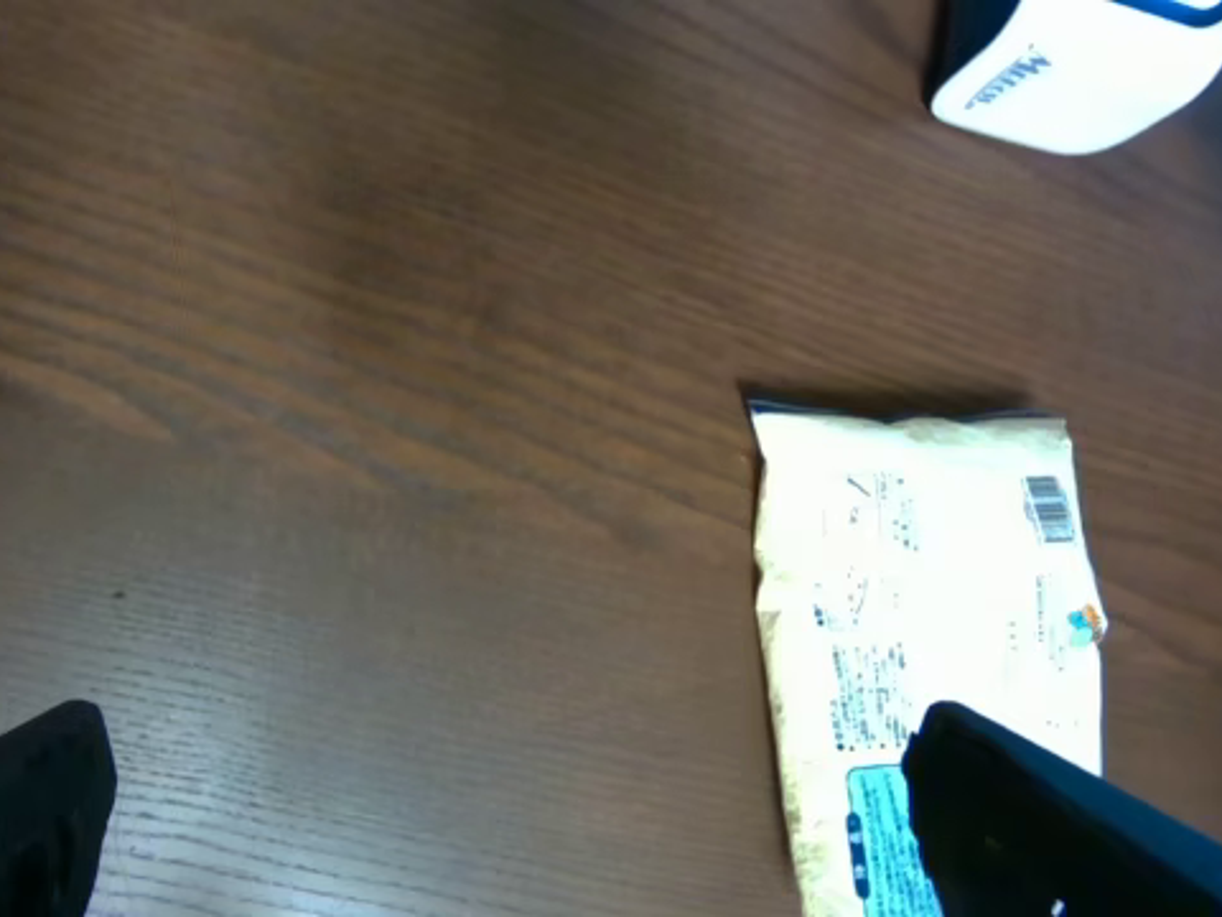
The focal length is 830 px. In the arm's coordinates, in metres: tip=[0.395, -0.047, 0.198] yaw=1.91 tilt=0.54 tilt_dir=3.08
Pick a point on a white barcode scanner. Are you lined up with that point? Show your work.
White barcode scanner: at (1070, 72)
Spot straight below the gripper: (371, 574)
Gap right in the picture ≈ 0.250 m
Gap up in the picture ≈ 0.186 m
Picture right, in the arm's axes = (cos(yaw), sin(yaw)) = (cos(1.91), sin(1.91)) = (-0.333, 0.943)
Picture up, in the arm's axes = (-sin(yaw), cos(yaw)) = (-0.943, -0.333)
Move = gap right · picture right + gap up · picture up = 0.250 · (-0.333, 0.943) + 0.186 · (-0.943, -0.333) = (-0.259, 0.174) m
Target = tip + move = (0.395, -0.047) + (-0.259, 0.174) = (0.136, 0.127) m
Length of the move = √((-0.259)² + 0.174²) = 0.312 m
Lined up (within 0.02 m)? 0.312 ≥ 0.02, so no
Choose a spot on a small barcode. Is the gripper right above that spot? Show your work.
Small barcode: at (1047, 497)
Spot straight below the gripper: (371, 574)
Gap right in the picture ≈ 0.239 m
Gap up in the picture ≈ 0.029 m
Picture right, in the arm's axes = (cos(yaw), sin(yaw)) = (cos(1.91), sin(1.91)) = (-0.333, 0.943)
Picture up, in the arm's axes = (-sin(yaw), cos(yaw)) = (-0.943, -0.333)
Move = gap right · picture right + gap up · picture up = 0.239 · (-0.333, 0.943) + 0.029 · (-0.943, -0.333) = (-0.107, 0.216) m
Target = tip + move = (0.395, -0.047) + (-0.107, 0.216) = (0.288, 0.169) m
Length of the move = √((-0.107)² + 0.216²) = 0.241 m
Lined up (within 0.02 m)? 0.241 ≥ 0.02, so no
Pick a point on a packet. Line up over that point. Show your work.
Packet: at (930, 602)
Spot straight below the gripper: (371, 574)
Gap right in the picture ≈ 0.198 m
Gap up in the picture ≈ -0.009 m
Picture right, in the arm's axes = (cos(yaw), sin(yaw)) = (cos(1.91), sin(1.91)) = (-0.333, 0.943)
Picture up, in the arm's axes = (-sin(yaw), cos(yaw)) = (-0.943, -0.333)
Move = gap right · picture right + gap up · picture up = 0.198 · (-0.333, 0.943) + (-0.009) · (-0.943, -0.333) = (-0.057, 0.190) m
Target = tip + move = (0.395, -0.047) + (-0.057, 0.190) = (0.338, 0.143) m
Length of the move = √((-0.057)² + 0.190²) = 0.198 m
Lined up before moving (within 0.02 m)? 0.198 ≥ 0.02, so no
